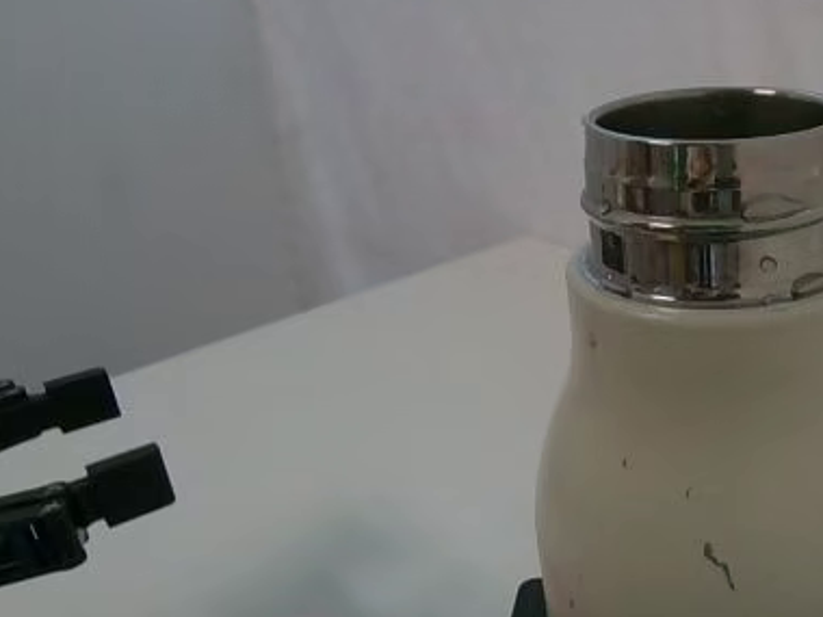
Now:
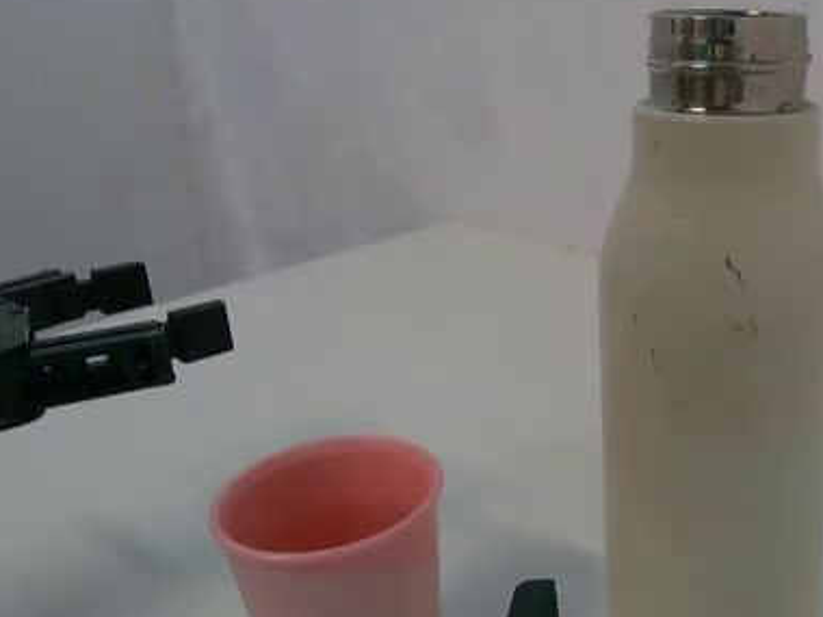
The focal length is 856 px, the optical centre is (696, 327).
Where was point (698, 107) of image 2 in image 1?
[661, 291]
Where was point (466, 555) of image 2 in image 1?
out of view
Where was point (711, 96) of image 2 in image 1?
[682, 271]
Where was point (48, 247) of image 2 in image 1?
[144, 262]
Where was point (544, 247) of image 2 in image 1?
hidden
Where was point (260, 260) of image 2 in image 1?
[351, 268]
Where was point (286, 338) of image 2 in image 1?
[333, 387]
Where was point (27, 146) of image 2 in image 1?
[120, 162]
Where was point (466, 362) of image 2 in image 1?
[515, 424]
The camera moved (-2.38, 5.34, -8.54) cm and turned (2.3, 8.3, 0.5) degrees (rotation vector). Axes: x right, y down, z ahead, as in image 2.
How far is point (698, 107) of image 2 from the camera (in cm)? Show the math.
Match in image 1: (661, 291)
Lens distortion: small
Corrected for the turn = (661, 291) rotated by (-2.3, -8.3, -0.5) degrees = (535, 326)
Disparity in y = 326 − 107 = 219 px
Pixels from centre = 326 − 327 = -1 px
Depth = (focal length × move down − pixels from centre × move ahead) / disparity = (856 × 5.34 − (-1) × (-8.54)) / 219 = (4571.04 − 8.54) / 219 = 4562.5 / 219 = 20.8 cm
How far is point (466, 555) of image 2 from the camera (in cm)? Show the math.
Match in image 1: out of view, so can't triangulate
Estimated depth ≈ 36.7 cm
